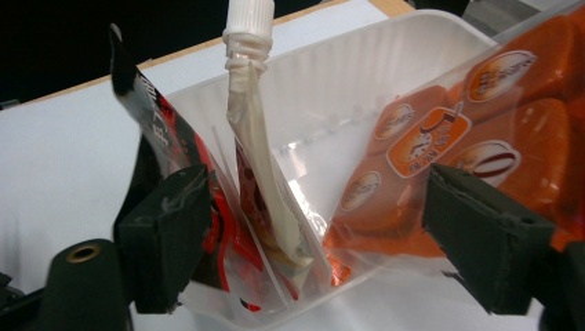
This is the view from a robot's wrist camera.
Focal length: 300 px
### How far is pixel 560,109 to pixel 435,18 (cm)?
The direct distance between pixel 560,109 and pixel 435,18 works out to 14 cm.

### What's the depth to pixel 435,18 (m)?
Looking through the camera, pixel 435,18 is about 0.23 m away.

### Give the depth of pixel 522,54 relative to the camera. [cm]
Pixel 522,54 lies at roughly 16 cm from the camera.

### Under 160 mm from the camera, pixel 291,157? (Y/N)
N

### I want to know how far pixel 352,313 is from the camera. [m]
Relative to the camera, pixel 352,313 sits at a depth of 0.20 m.

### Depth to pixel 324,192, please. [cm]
Pixel 324,192 sits 25 cm from the camera.

